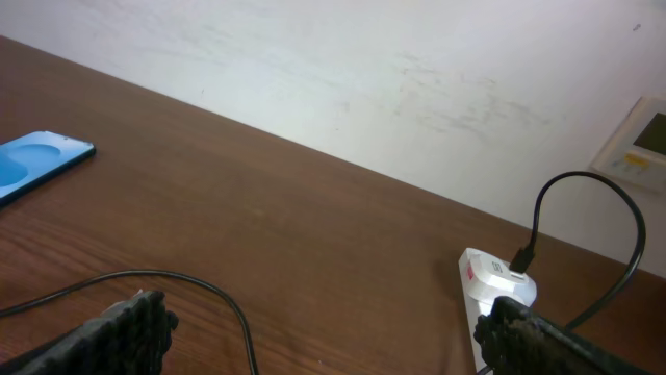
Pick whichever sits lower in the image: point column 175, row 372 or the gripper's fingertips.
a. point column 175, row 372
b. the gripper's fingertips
a
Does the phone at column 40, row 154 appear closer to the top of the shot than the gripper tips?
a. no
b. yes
b
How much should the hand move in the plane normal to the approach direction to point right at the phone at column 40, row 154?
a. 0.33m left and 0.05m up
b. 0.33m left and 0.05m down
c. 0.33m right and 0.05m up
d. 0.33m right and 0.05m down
b
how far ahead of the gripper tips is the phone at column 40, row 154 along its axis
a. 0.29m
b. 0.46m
a
